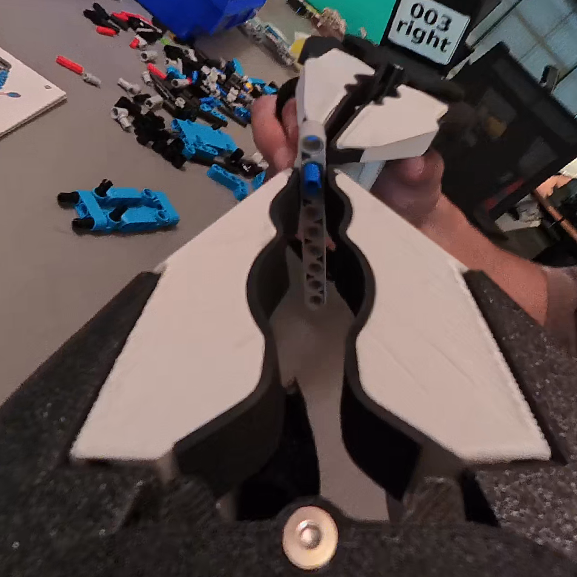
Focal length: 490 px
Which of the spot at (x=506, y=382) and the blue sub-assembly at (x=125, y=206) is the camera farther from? The blue sub-assembly at (x=125, y=206).
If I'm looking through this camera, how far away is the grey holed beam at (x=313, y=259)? 15.4 cm.
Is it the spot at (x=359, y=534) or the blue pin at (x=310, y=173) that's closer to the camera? The spot at (x=359, y=534).
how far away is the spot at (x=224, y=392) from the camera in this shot 7.5 cm.
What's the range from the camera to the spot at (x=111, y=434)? 7.1 cm.
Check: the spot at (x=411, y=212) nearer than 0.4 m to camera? Yes.
